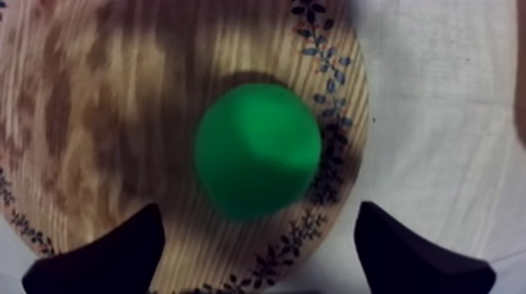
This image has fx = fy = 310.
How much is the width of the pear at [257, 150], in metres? 0.060 m wide.
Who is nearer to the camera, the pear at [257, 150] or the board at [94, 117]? The pear is in front.
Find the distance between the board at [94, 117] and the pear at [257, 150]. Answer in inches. About 4.7 in apart.
